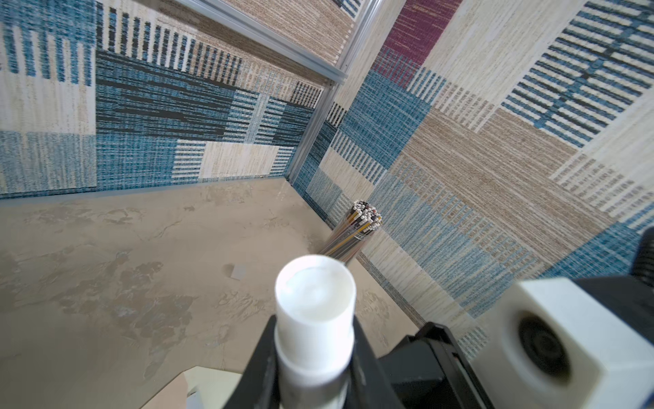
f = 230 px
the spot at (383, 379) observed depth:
6.2 cm
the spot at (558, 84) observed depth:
44.4 cm
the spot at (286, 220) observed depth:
67.9 cm
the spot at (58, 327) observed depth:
29.4 cm
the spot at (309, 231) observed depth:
69.2 cm
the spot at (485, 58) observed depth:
50.9 cm
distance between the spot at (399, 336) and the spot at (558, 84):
59.8 cm
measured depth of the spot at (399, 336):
55.7 cm
